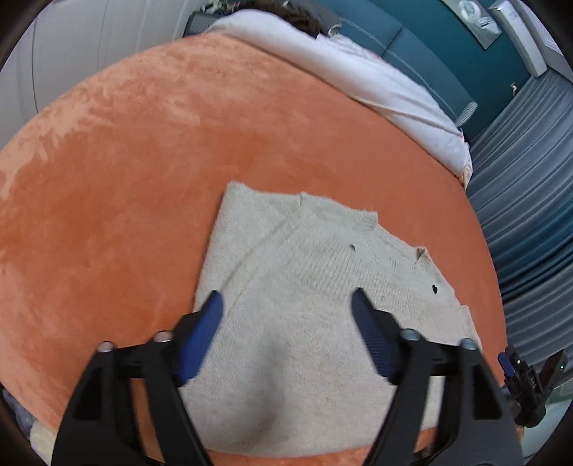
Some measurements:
- checking depth order, the orange blanket seen at column 143, row 161 or the spot at column 244, row 102 nearer the camera?
- The orange blanket seen at column 143, row 161
- checking depth order, the spot at column 176, row 243 or the spot at column 428, row 183 nearer the camera?
- The spot at column 176, row 243
- checking depth order, the spot at column 121, row 198 or the spot at column 451, row 185 nearer the camera?
- The spot at column 121, row 198
- checking depth order, the spot at column 215, row 74 or the spot at column 308, row 370 nearer the camera?
- The spot at column 308, row 370
- distance the orange blanket seen at column 143, row 161 and the spot at column 244, row 102
- ~23.4 centimeters
- how far away is the spot at column 428, row 183 from the spot at column 308, row 370
- ~73.7 centimeters
- Please compute the straight-line distance between the spot at column 121, row 198 and the spot at column 215, row 74.
- ~36.6 centimeters
